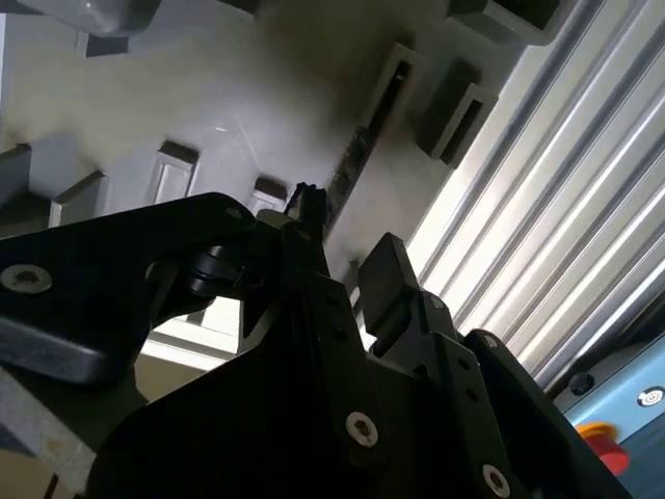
- Measured from the camera, is the bright table slats near [540, 207] farther than the plate near [209, 95]?
A. Yes
B. No
- A. Yes
- If I drew a straight line from the bright table slats near [540, 207] to the plate near [209, 95], how long would it be?
A. 0.086m
B. 0.187m
- B. 0.187m
- Estimate, in the real 3D scene, the distance from the spot at [250, 84] to the spot at [470, 38].
A. 0.100m
B. 0.065m
- A. 0.100m
